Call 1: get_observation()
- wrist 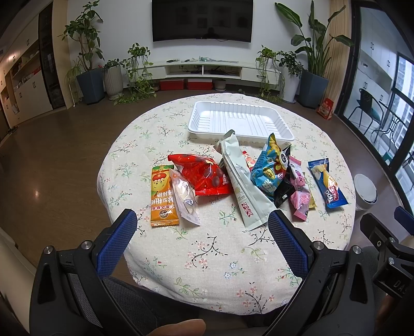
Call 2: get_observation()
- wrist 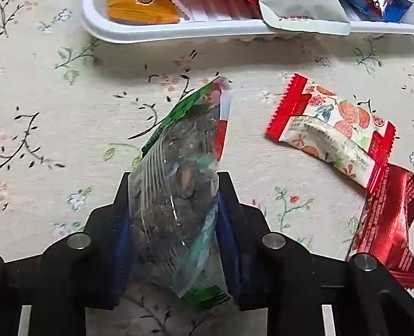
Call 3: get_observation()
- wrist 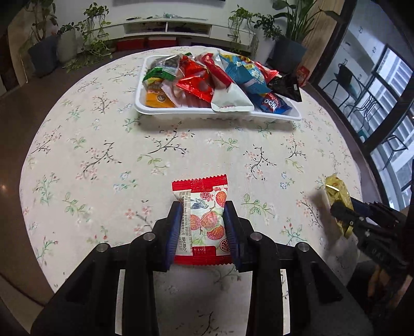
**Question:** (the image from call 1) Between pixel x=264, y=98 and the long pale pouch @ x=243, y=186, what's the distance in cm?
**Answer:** 195.5

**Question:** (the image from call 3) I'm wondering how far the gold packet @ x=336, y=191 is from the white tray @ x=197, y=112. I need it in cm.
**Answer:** 20.5

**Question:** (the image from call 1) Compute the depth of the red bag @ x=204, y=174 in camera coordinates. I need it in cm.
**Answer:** 25.5

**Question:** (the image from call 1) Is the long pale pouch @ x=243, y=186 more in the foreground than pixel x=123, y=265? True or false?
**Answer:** true

